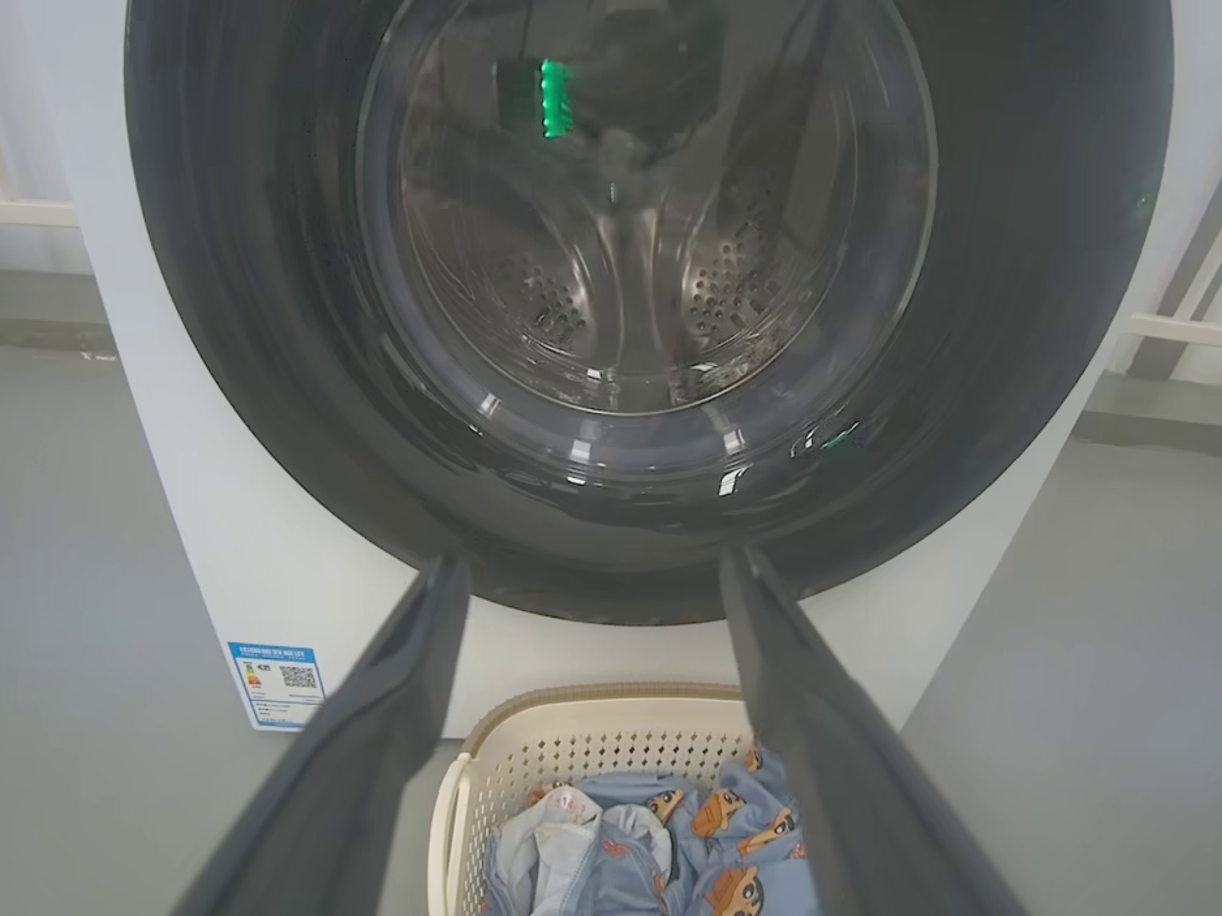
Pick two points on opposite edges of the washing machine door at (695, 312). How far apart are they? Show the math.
True span ≈ 45.3 cm
Edges: (179, 312), (1114, 312)
Span in the image = 1114 − 179 = 935 px
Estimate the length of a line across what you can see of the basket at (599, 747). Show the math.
True span ≈ 22.2 cm
Edges: (427, 860), (699, 682)
Span in the image = √((699 − 427)² + (860 − 682)²) = 325 px
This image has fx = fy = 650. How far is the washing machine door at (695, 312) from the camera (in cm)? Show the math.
Distance from the camera = focal length × true span / span in the image = 650 × 45.3 / 935 = 31.5 cm
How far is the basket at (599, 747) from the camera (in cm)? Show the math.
Distance from the camera = focal length × true span / span in the image = 650 × 22.2 / 325 = 44.4 cm
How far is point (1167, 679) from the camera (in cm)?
70.3
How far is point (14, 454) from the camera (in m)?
0.879
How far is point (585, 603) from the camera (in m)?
0.419
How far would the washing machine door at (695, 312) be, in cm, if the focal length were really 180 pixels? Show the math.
Distance from the camera = focal length × true span / span in the image = 180 × 45.3 / 935 = 8.7 cm
